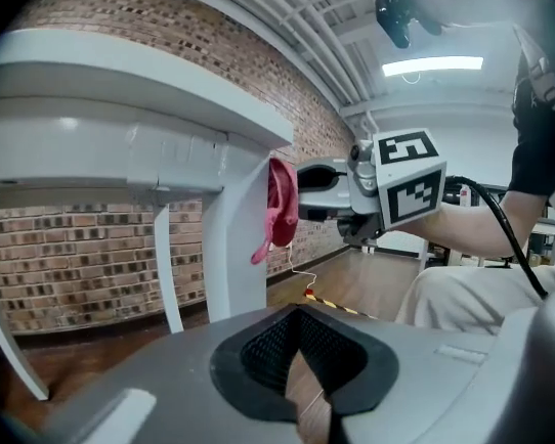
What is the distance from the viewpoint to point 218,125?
110 mm

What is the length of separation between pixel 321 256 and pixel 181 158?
2.04 m

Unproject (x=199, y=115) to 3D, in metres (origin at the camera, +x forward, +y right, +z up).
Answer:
(0.095, -0.058, 0.077)

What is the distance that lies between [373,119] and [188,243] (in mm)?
3001

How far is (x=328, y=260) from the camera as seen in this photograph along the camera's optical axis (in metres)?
2.06

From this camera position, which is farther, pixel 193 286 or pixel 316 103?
pixel 316 103

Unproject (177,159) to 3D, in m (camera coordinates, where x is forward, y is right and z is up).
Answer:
(0.098, -0.071, 0.045)

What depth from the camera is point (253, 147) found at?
0.457 feet

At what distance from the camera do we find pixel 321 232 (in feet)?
6.32

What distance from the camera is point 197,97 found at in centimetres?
7.8

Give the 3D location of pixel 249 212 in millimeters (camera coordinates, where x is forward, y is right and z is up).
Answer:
(143, -26, 9)

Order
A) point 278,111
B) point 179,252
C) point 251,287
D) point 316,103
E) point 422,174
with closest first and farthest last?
point 422,174, point 251,287, point 179,252, point 278,111, point 316,103

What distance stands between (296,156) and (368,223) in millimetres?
1475

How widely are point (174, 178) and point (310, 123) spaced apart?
1913 mm

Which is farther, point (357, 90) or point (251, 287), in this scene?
point (357, 90)

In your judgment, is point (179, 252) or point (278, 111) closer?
point (179, 252)

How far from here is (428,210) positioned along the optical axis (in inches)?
4.23

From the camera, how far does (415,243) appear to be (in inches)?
76.98

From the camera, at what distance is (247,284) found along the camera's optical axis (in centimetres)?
14.4

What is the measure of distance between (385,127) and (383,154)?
10.342ft

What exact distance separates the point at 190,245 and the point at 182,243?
0.159 ft

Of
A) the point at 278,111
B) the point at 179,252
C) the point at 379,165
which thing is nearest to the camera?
the point at 379,165

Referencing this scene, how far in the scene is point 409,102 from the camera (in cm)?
145.5
